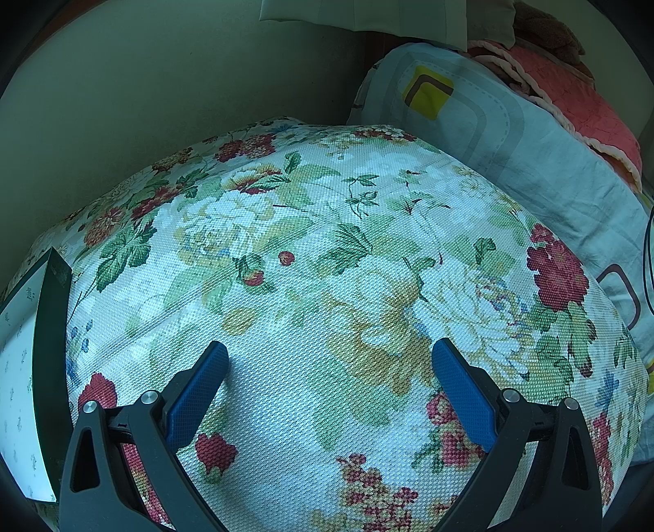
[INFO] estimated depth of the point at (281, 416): 3.7 inches
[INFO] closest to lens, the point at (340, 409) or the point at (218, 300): the point at (340, 409)
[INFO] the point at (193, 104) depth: 11.6 inches
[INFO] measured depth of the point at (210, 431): 3.5 inches
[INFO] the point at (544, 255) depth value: 5.6 inches
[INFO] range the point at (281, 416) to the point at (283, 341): 1.4 inches
